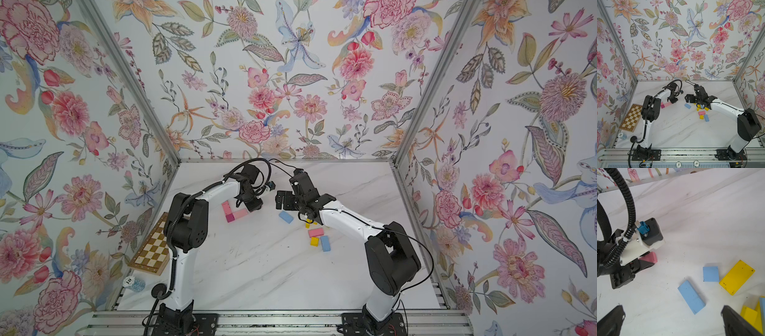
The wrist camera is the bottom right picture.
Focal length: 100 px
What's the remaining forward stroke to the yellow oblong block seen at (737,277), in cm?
Roughly 9.4 cm.
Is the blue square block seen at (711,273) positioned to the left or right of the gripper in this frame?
Should be right.
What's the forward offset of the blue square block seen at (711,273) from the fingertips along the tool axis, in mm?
112 mm forward.
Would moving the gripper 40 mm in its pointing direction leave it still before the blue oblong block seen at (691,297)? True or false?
true
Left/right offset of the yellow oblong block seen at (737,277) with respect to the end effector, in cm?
Probably 12.4 cm right.
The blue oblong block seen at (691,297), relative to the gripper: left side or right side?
Right, as far as I can tell.
